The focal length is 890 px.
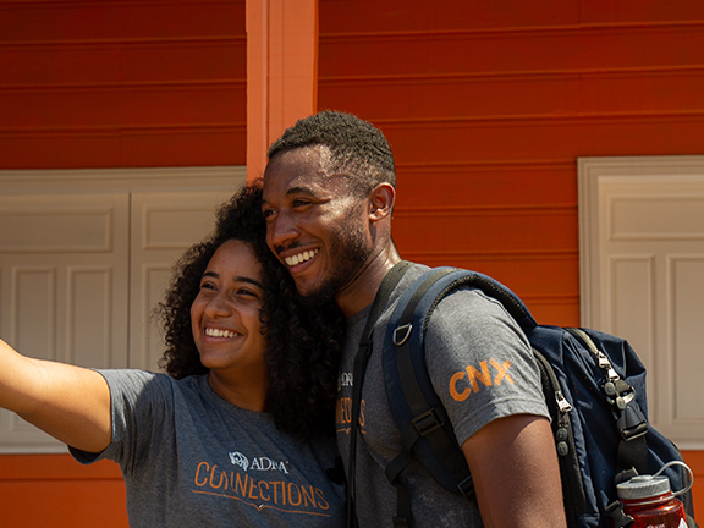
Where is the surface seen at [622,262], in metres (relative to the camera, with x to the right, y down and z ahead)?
(1.27, -0.01, 4.30)

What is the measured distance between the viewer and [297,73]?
2.10 meters

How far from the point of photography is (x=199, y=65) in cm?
427

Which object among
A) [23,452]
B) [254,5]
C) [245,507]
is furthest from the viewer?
[23,452]

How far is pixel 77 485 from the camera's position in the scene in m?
4.08

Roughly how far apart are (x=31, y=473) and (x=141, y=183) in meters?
1.46

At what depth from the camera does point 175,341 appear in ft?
7.02

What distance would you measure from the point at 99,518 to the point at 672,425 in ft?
8.83

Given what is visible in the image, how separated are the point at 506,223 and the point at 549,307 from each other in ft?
1.43

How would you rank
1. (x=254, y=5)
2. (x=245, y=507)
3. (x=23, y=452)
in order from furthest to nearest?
1. (x=23, y=452)
2. (x=254, y=5)
3. (x=245, y=507)

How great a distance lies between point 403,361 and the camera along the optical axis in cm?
160

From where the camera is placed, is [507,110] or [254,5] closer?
[254,5]

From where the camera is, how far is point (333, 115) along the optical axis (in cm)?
186

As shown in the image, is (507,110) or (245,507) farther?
(507,110)

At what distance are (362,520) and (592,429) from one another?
1.49 ft

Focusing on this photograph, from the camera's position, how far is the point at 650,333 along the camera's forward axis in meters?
4.26

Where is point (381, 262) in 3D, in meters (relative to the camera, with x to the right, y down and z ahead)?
(0.06, 0.00, 1.83)

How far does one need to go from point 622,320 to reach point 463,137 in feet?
3.73

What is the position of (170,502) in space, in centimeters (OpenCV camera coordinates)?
(-36, 47, 173)

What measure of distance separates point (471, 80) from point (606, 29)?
664mm

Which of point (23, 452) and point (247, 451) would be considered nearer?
point (247, 451)

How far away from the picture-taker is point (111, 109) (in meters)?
4.25

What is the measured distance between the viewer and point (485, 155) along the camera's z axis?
425cm
